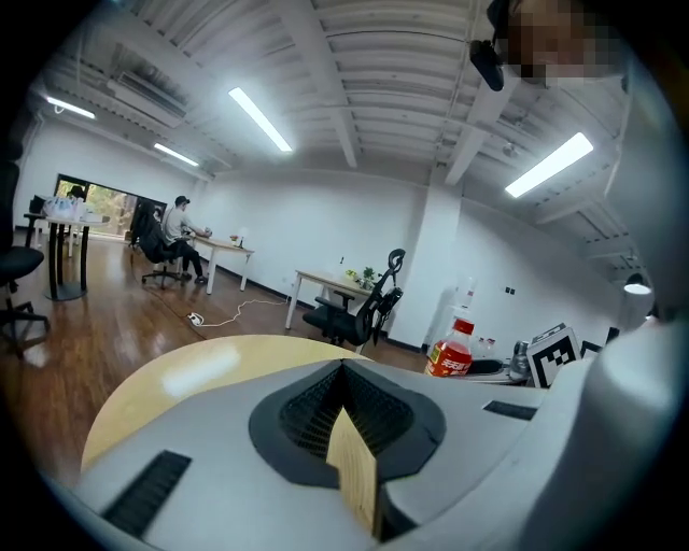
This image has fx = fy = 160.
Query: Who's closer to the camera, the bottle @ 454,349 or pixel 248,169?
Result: bottle @ 454,349
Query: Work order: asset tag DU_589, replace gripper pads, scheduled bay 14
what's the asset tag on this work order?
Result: The asset tag is DU_589.
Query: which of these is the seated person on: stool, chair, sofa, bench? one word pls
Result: Chair
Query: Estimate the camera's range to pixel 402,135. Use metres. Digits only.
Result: 1.71
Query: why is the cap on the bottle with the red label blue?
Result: It isn't blue, the cap on that bottle is red.
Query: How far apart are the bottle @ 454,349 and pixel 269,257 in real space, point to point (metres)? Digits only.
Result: 3.17
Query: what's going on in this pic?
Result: A wide fisheye view from a gripper over a round table in an office with desks, black office chairs, a wooden floor and a person sitting at a desk in the background.
